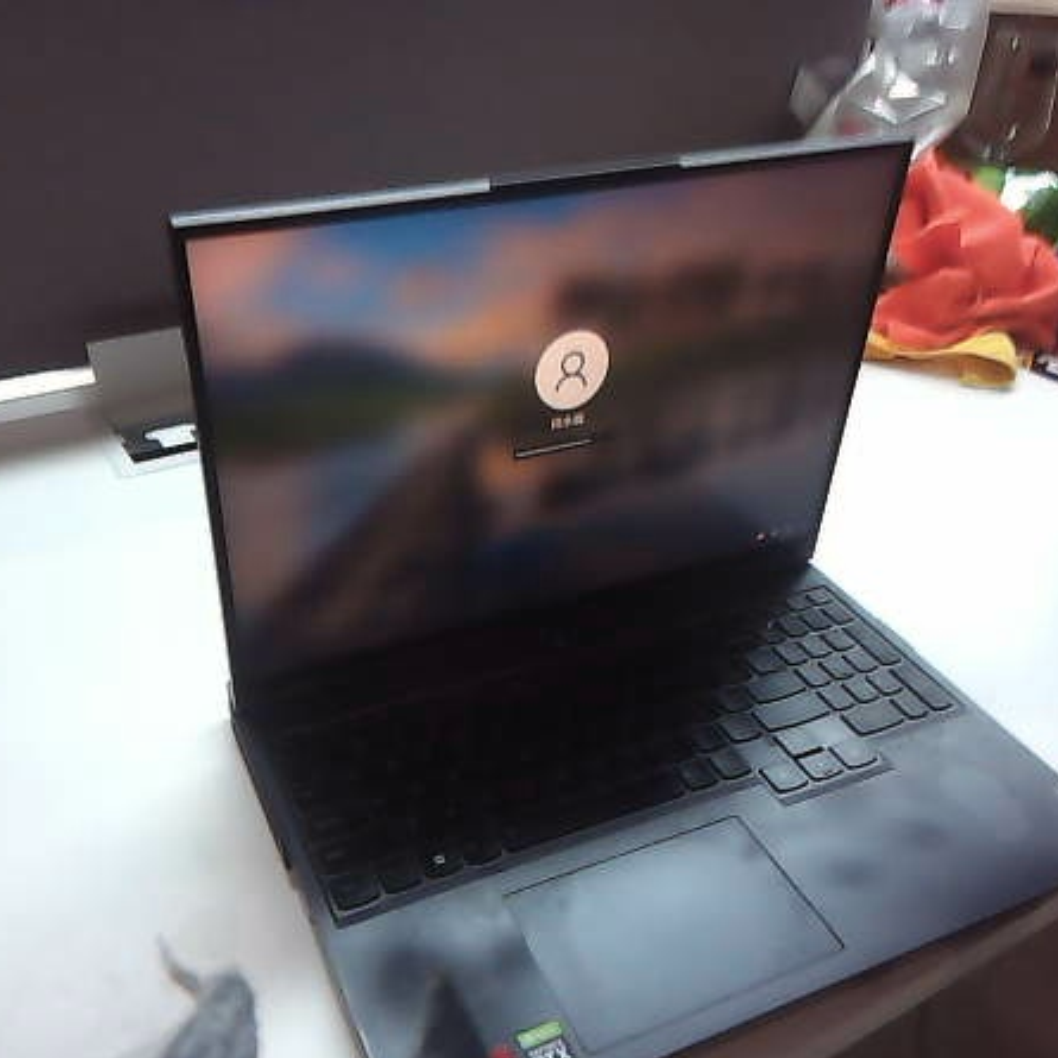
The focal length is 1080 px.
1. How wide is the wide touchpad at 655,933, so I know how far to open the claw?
74 mm
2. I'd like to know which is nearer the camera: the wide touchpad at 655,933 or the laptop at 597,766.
the wide touchpad
